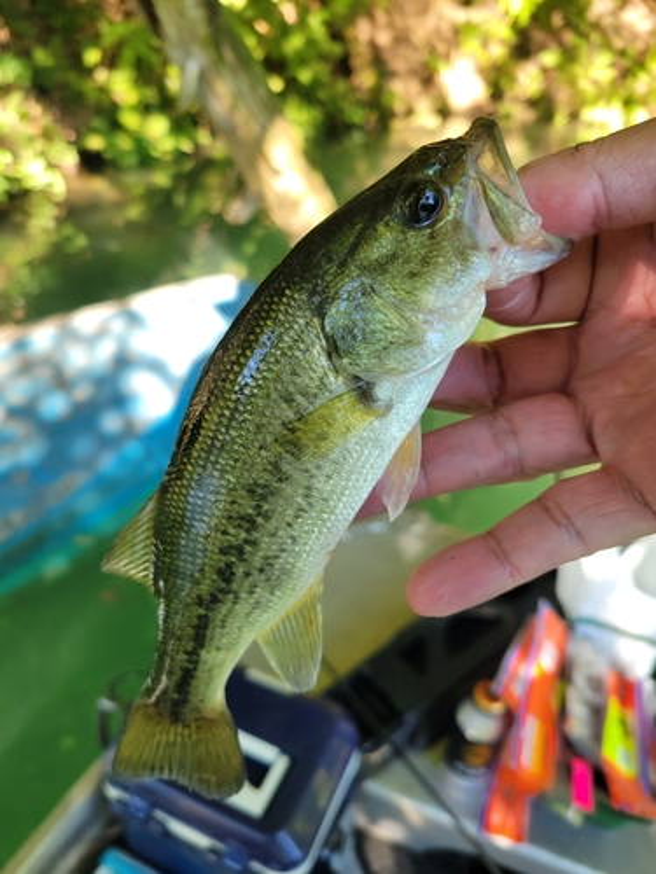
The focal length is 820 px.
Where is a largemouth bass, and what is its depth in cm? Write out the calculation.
Location: (308, 434)
Endpoints: (125, 775), (487, 119)
Size in the image = √((487 − 125)² + (775 − 119)²) = 749 px
Physical size ≈ 22.5 cm
Distance from the camera = focal length × physical size / size in the image = 820 × 22.5 / 749 = 24.6 cm
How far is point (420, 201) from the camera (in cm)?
23.5
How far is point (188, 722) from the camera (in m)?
0.271
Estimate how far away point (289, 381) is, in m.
0.242
